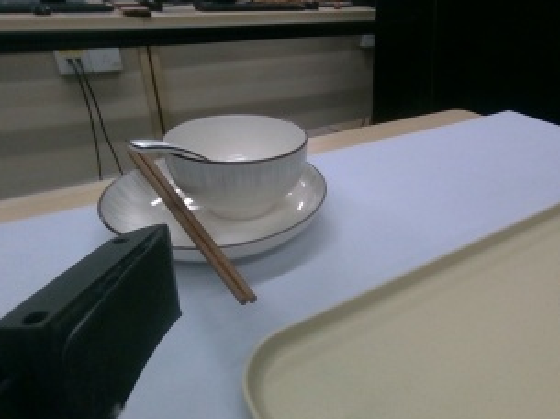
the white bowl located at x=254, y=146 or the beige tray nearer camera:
the beige tray
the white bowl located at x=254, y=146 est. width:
3.8 inches
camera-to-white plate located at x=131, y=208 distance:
13.0 inches
